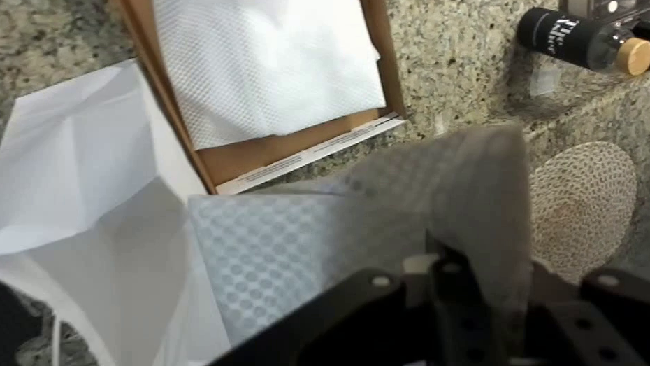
point (309, 309) depth (inches): 4.3
point (49, 365) ↔ point (415, 122) distance (inches): 25.5
point (49, 365) camera distance (inches): 27.8
camera-nearest of point (62, 48) and point (415, 122): point (62, 48)
